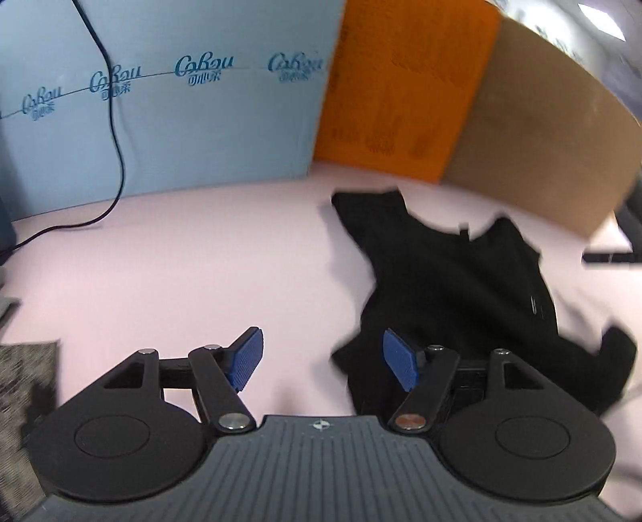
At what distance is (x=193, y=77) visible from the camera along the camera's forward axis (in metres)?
0.196

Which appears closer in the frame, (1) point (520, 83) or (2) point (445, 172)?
(1) point (520, 83)

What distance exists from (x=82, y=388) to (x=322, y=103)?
31.8cm

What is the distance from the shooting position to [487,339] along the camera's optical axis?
0.232 metres

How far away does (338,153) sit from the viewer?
363mm

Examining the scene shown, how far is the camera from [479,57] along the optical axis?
25.0cm

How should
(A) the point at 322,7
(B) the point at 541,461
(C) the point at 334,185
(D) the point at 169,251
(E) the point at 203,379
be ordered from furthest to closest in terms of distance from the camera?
1. (C) the point at 334,185
2. (D) the point at 169,251
3. (A) the point at 322,7
4. (E) the point at 203,379
5. (B) the point at 541,461

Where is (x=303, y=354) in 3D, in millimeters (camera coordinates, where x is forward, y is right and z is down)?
(207, -13, 66)

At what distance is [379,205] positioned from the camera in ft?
1.076

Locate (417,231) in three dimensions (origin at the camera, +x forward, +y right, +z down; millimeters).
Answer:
(315, 105, -34)

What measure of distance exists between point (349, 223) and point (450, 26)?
256mm

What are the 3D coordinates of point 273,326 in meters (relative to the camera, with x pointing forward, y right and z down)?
(0.219, -0.036, 0.047)

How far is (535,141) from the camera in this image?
323mm

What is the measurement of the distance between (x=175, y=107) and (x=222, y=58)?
58 millimetres

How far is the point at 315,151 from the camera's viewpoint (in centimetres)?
36.3

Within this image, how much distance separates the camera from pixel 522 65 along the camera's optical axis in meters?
0.249

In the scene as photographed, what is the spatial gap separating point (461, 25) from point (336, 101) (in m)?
0.178

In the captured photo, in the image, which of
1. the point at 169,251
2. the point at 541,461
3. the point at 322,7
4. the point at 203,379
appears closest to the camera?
the point at 541,461

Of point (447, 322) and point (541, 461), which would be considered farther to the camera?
point (447, 322)

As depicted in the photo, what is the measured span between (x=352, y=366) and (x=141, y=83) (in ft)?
0.900

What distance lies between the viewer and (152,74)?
177 millimetres

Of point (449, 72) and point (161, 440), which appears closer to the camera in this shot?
point (161, 440)

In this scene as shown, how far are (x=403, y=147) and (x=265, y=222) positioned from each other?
0.660ft
